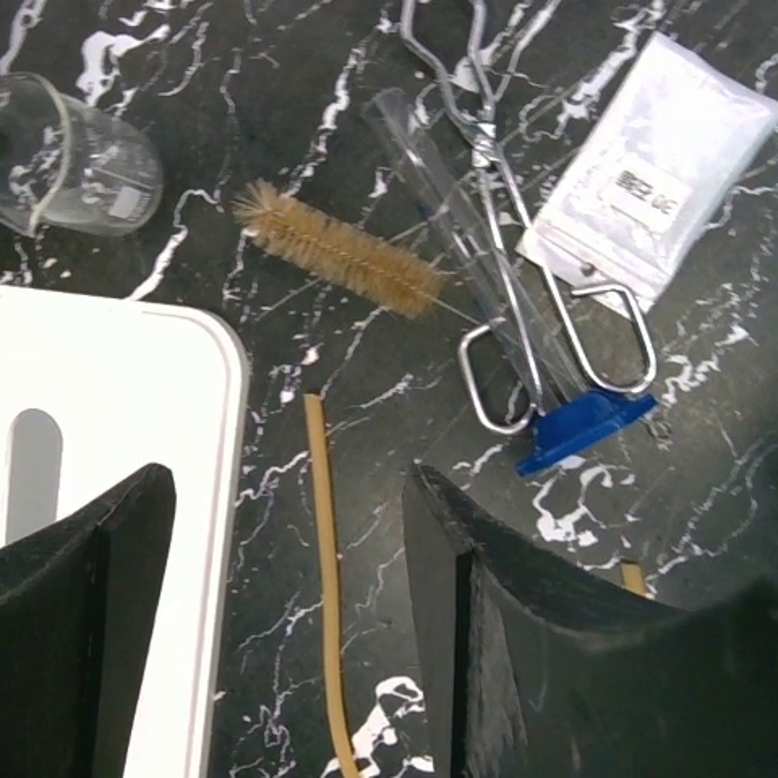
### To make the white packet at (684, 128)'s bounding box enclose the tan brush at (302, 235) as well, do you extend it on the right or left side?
left

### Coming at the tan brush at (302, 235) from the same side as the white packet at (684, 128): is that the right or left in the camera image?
right

